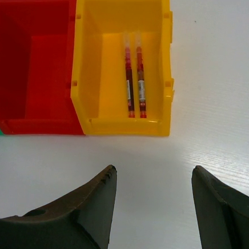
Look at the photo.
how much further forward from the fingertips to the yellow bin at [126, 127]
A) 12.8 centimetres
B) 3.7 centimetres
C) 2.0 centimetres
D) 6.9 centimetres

A

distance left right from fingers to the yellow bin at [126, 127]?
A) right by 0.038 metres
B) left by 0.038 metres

B

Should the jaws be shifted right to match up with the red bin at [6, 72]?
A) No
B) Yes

A

